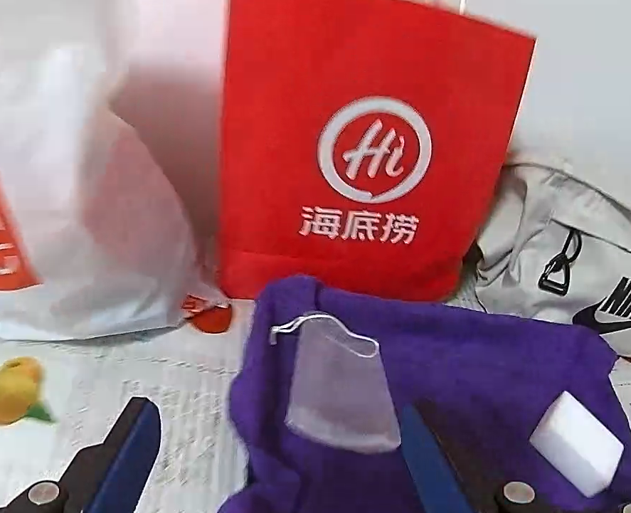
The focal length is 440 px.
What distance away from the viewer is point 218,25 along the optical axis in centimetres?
34.6

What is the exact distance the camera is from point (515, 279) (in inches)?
15.55

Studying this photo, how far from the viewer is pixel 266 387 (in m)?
0.286

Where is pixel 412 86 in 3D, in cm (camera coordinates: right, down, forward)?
(6.9, -12.0, 28.6)

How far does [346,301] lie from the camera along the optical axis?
1.189 ft

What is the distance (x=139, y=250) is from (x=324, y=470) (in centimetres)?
19.6

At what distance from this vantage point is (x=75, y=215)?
220 millimetres

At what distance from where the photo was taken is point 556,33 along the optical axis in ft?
1.251

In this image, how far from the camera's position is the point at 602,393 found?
33.5 cm

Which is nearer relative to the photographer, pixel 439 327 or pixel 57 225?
pixel 57 225

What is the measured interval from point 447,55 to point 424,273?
0.196m

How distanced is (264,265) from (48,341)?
0.198m

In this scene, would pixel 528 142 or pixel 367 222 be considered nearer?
pixel 367 222

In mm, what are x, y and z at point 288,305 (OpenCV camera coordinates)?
(-21, 39, 347)

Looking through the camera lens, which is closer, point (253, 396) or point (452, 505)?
point (452, 505)

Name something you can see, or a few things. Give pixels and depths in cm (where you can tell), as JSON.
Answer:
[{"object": "purple cloth", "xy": [466, 368], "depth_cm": 36.4}, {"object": "red paper bag", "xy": [359, 141], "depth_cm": 30.9}, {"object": "small clear pouch", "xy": [338, 390]}, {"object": "fruit-printed cover", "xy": [17, 440], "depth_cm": 23.5}, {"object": "white plastic bag", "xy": [17, 141], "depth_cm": 18.7}, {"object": "white sponge block", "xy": [576, 450], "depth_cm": 27.7}]

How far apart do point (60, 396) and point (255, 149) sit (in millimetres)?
234

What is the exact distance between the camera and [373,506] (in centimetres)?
25.1
